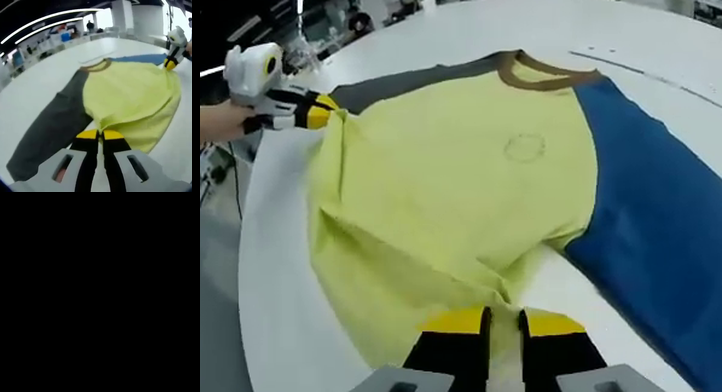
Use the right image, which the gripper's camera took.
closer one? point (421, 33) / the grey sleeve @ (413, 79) The grey sleeve @ (413, 79).
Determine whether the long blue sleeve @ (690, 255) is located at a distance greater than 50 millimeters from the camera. Yes.
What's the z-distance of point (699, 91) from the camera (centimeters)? 18.3 centimeters.
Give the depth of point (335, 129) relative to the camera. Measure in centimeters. 29.1 centimeters.
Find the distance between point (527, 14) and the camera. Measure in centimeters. 53.6 centimeters.
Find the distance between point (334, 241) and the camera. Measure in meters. 0.191 meters.
